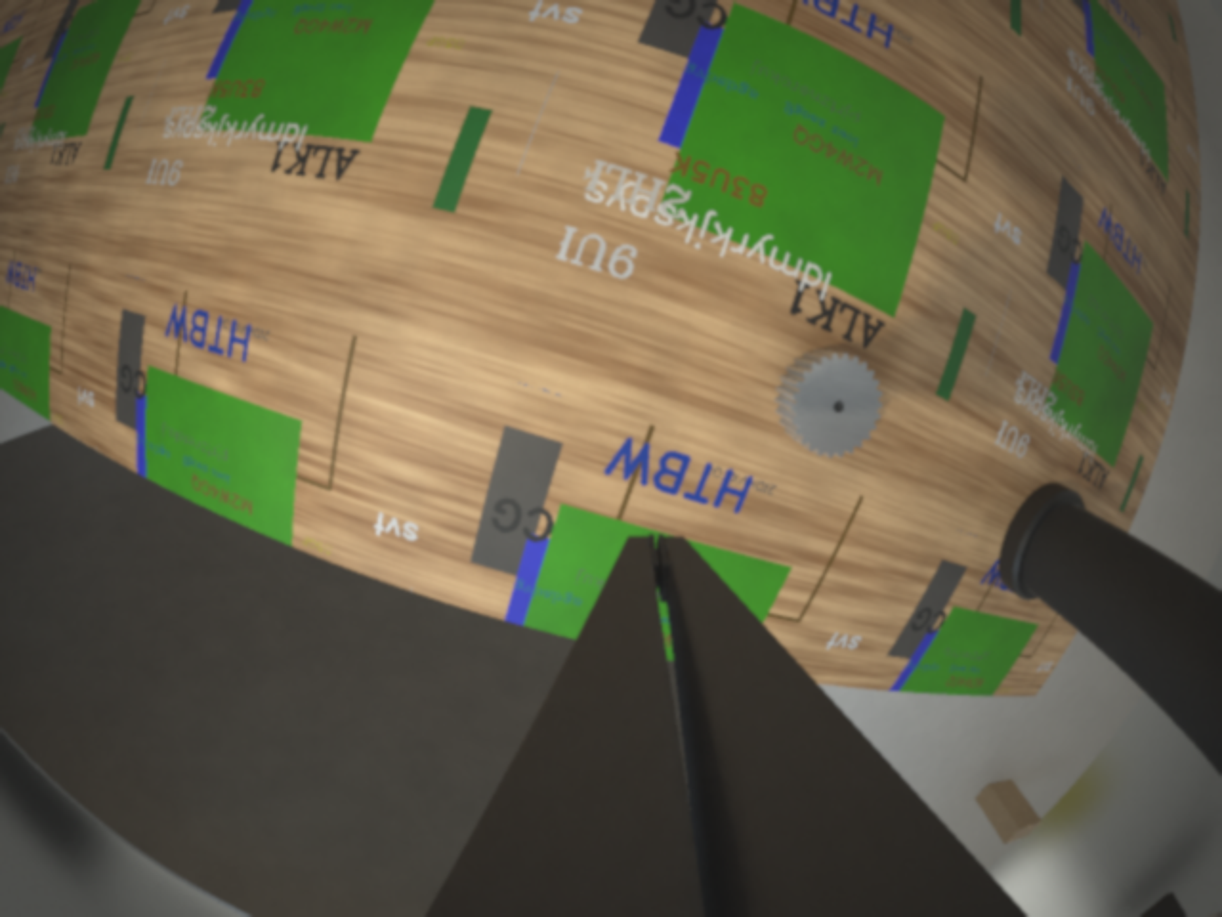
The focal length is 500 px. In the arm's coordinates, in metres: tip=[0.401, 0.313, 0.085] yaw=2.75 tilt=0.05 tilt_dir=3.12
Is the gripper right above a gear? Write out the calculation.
Gear: pixel (818, 405)
Spot straight below the gripper: (623, 428)
Offset right in the picture ≈ 0.090 m
Offset up in the picture ≈ 0.017 m
Picture right, in the arm's axes = (cos(yaw), sin(yaw)) = (cos(2.75), sin(2.75)) = (-0.924, 0.382)
Picture up, in the arm's axes = (-sin(yaw), cos(yaw)) = (-0.382, -0.924)
Move = offset right · picture right + offset up · picture up = 0.090 · (-0.924, 0.382) + 0.017 · (-0.382, -0.924) = (-0.090, 0.019) m
New position = tip + move = (0.401, 0.313) + (-0.090, 0.019) = (0.311, 0.332) m
Length of the move = √((-0.090)² + 0.019²) = 0.092 m
Lined up (within 0.02 m)? 0.092 ≥ 0.02, so no
